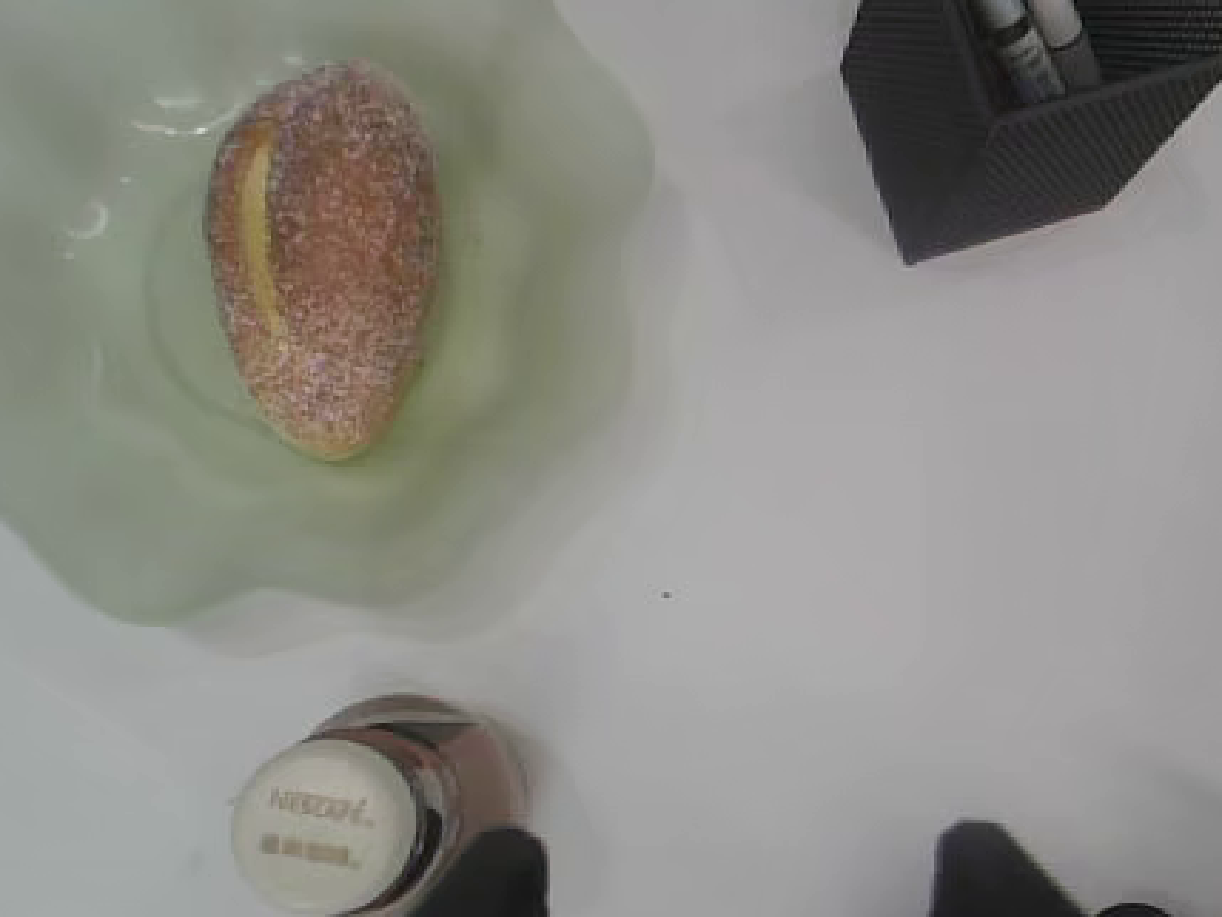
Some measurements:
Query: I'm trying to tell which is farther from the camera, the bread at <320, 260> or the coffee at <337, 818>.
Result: the bread
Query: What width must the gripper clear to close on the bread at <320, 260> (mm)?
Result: roughly 61 millimeters
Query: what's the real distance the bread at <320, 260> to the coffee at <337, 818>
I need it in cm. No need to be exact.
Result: roughly 18 centimeters
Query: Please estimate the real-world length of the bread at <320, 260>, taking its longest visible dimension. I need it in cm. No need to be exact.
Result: roughly 11 centimeters
